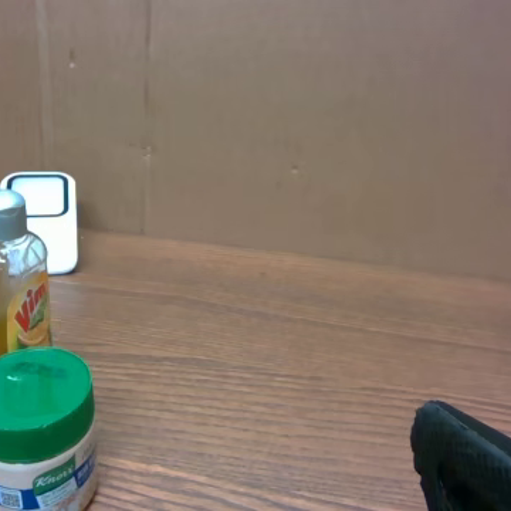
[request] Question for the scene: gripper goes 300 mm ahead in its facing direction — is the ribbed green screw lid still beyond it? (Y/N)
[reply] N
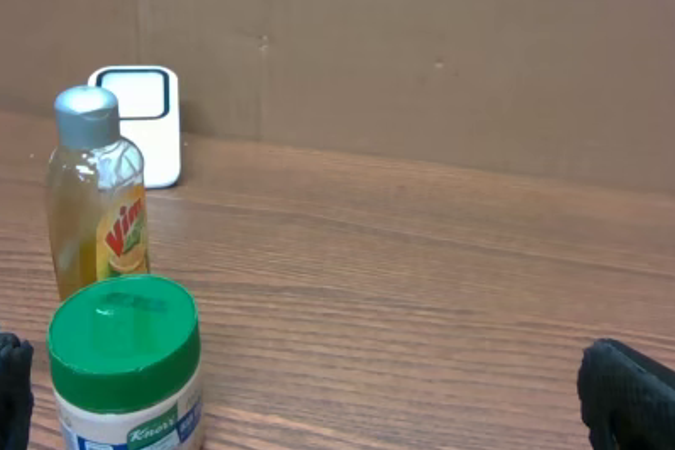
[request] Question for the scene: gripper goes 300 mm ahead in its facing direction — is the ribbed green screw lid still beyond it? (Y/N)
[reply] N
